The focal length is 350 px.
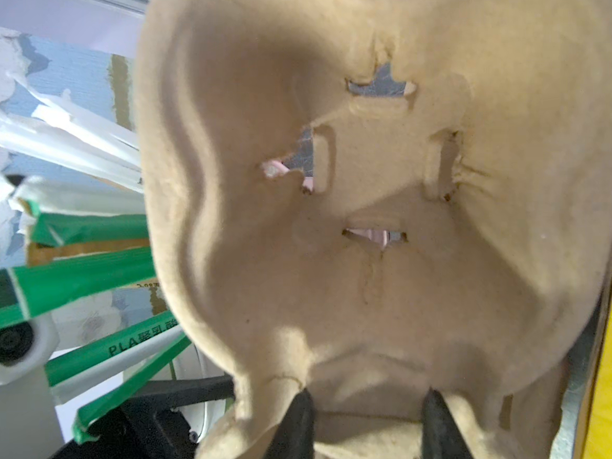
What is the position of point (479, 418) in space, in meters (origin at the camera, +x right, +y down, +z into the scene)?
(0.042, 0.042, 0.080)

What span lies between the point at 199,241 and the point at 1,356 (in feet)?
0.495

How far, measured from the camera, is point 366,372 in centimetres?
9.0

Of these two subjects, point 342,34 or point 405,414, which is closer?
point 342,34

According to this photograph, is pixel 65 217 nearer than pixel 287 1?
No

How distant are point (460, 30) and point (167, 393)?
0.705 ft

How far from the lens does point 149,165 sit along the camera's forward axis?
7.9 centimetres

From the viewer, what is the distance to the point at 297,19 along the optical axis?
0.070 metres

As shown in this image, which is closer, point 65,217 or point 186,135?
point 186,135

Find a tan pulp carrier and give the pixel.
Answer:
[389,154]

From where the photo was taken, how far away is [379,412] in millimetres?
92

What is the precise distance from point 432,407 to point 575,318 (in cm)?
3.8

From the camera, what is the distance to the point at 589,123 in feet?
0.191

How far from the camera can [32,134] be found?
188mm

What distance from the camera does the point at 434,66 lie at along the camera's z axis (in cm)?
7.5

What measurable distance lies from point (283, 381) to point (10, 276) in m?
0.080

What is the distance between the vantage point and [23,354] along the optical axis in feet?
0.612

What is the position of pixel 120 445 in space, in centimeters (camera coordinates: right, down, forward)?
(-9.4, 10.5, 20.8)
